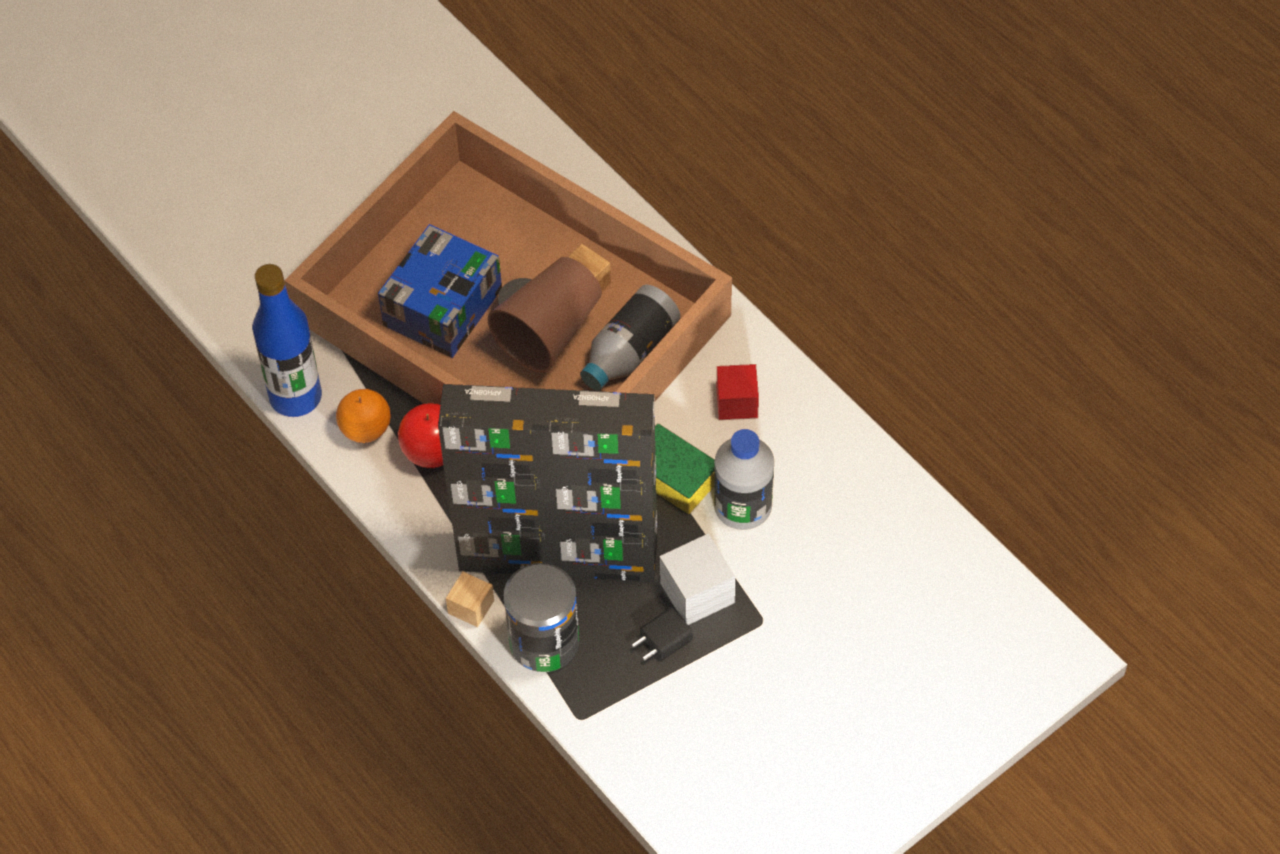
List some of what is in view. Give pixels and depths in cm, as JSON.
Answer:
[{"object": "can", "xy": [541, 617], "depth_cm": 280.8}]

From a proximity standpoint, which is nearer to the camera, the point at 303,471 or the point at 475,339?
the point at 475,339

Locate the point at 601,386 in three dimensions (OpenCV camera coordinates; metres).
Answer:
(-0.043, -0.045, 3.048)

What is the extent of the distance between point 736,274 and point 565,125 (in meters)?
0.936

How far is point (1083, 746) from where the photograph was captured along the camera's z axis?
375.6cm

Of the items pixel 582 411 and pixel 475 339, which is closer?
pixel 582 411

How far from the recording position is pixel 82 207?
3.233 metres

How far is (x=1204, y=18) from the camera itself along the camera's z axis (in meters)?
4.438

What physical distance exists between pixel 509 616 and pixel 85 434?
141.3 centimetres

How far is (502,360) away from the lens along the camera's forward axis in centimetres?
310.5

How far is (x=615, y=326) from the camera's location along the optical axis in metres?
3.059

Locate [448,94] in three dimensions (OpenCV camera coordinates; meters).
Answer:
(-0.230, -0.400, 3.315)

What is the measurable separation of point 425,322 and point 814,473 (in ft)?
1.524

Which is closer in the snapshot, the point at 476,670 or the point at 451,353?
the point at 451,353

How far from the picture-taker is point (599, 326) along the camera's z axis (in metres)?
3.127

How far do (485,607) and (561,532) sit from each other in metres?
0.125

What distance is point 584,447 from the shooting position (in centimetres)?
273.0

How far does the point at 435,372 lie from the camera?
3.011 m
